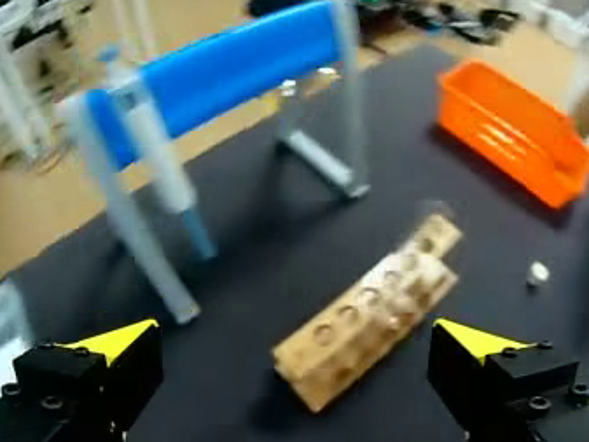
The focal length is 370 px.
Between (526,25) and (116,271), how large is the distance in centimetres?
379.6

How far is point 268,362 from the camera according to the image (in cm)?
39.5

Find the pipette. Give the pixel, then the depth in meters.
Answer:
[140, 144], 0.254 meters

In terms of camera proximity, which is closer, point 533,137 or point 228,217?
point 228,217

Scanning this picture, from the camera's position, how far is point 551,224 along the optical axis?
1.645 feet

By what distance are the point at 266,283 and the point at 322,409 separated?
16.6 cm

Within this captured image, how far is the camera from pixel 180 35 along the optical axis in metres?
2.256

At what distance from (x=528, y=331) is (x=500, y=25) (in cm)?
177.7

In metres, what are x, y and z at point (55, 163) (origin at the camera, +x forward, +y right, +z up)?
(1.577, -1.207, 0.268)

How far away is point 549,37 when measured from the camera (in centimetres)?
256.3

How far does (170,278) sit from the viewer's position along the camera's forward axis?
0.367 metres

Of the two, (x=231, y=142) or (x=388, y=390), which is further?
(x=231, y=142)

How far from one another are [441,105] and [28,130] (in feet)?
6.335

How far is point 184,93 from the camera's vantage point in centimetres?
28.4

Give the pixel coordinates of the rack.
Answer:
[373,318]

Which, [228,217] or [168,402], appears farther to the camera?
[228,217]

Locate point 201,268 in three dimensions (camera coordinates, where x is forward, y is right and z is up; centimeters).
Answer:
(45.8, -11.6, -6.1)

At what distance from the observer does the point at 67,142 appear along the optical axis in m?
1.658

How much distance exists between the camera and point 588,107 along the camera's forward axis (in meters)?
1.816
